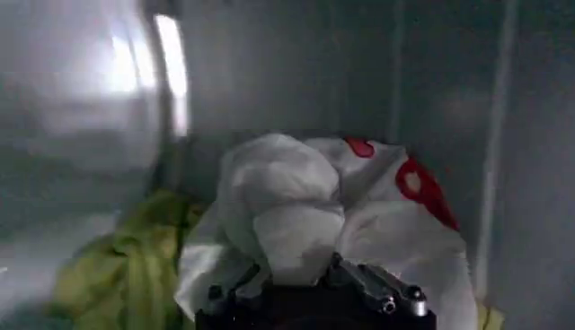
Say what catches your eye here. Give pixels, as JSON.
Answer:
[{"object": "ribbed metal drum wall", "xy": [448, 108]}, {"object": "clothes", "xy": [296, 211]}]

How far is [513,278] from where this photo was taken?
0.235 metres

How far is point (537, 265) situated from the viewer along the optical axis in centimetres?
23.1

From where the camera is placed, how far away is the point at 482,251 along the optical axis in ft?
0.813

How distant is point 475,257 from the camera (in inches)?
9.78

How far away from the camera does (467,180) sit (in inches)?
10.29

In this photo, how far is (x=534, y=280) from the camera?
0.230 m

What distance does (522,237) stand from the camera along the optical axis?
239 mm

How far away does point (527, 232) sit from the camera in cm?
23.8
